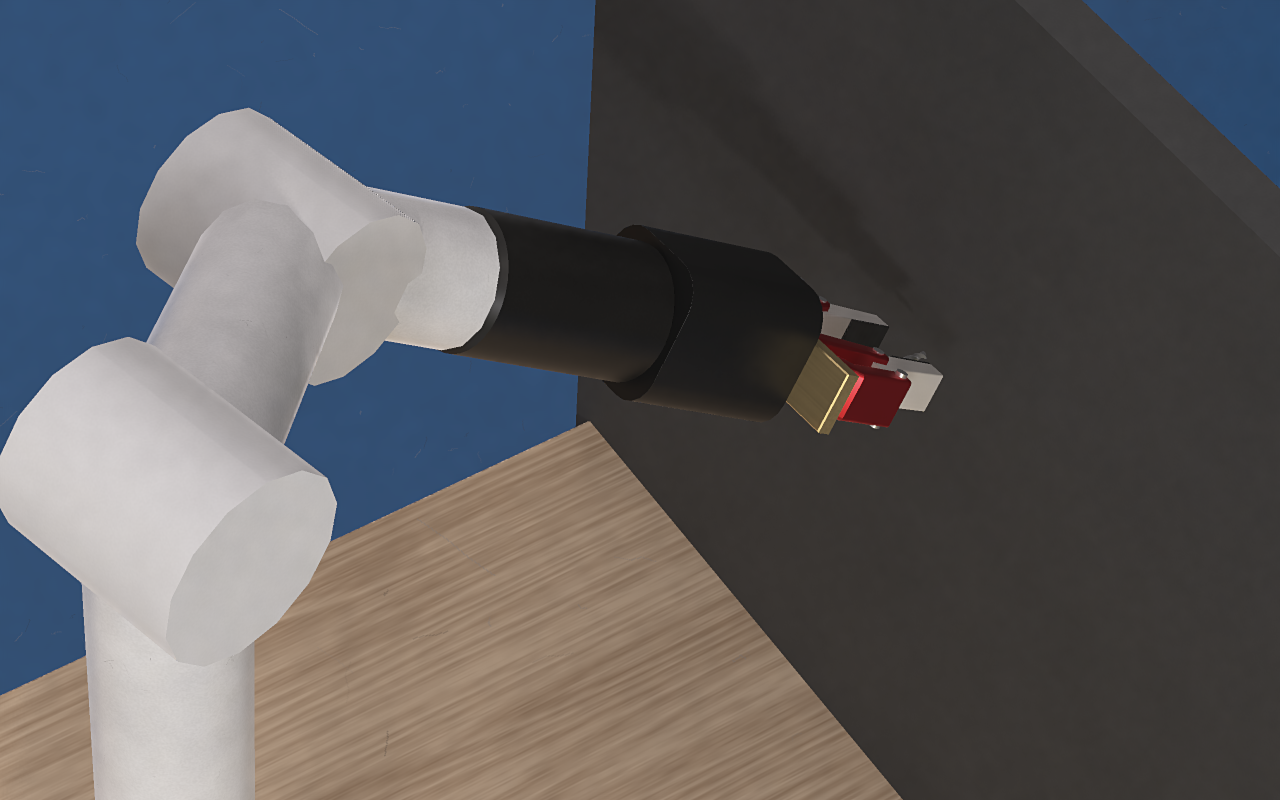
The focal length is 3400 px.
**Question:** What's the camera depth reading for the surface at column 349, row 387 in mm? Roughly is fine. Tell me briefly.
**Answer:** Maybe 2892 millimetres.

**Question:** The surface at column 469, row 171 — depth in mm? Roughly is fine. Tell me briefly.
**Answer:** That's 3066 millimetres.

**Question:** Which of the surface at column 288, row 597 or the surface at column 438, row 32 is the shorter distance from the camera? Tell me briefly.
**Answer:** The surface at column 288, row 597.

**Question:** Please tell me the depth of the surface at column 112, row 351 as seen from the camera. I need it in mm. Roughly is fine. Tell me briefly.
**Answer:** That's 910 millimetres.

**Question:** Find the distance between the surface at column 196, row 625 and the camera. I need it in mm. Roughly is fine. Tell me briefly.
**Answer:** That's 894 millimetres.

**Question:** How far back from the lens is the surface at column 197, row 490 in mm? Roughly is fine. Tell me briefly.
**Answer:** Around 879 millimetres.

